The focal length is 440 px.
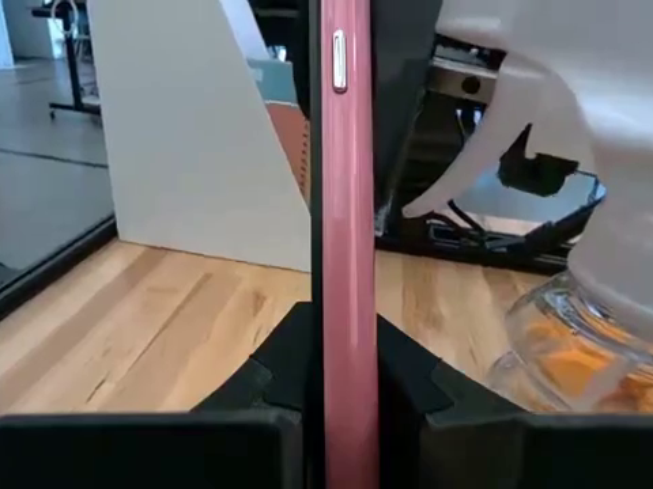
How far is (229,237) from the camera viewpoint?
503mm

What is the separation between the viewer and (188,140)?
460 millimetres

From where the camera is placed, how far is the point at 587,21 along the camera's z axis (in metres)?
0.137

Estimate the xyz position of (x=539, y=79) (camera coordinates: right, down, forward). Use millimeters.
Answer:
(67, -52, 144)

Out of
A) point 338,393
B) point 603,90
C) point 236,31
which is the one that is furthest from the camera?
point 236,31

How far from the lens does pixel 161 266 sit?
487 millimetres

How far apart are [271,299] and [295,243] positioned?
2.87 inches

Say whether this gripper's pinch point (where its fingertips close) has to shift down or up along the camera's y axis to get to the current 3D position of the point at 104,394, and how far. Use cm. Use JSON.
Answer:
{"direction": "down", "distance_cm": 9.3}

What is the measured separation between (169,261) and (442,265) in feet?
1.085

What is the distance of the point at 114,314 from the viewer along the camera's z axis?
403 millimetres

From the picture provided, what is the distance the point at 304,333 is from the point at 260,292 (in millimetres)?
385

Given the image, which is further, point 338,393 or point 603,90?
point 603,90

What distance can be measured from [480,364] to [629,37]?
31.5cm

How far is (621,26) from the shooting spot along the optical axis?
0.445 feet

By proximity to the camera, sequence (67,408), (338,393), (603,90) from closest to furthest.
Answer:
(338,393) < (603,90) < (67,408)

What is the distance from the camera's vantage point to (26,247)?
6.467 ft

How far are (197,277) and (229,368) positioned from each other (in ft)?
0.483

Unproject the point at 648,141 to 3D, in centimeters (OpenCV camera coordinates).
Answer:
(9.6, -3.1, 13.9)

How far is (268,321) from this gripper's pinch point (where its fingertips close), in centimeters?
32.1

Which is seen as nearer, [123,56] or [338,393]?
[338,393]

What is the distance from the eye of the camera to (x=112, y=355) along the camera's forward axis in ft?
1.165

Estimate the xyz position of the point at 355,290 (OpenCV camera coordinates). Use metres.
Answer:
(0.005, 0.008, 0.076)

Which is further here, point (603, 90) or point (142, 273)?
point (142, 273)

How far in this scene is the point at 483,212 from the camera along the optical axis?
0.679 m

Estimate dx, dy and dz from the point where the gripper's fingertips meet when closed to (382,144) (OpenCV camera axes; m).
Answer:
(0.012, -0.046, 0.004)

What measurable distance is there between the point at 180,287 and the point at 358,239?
412 millimetres

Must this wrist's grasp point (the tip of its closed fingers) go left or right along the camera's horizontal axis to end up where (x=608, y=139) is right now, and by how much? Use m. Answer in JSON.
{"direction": "right", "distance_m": 0.086}
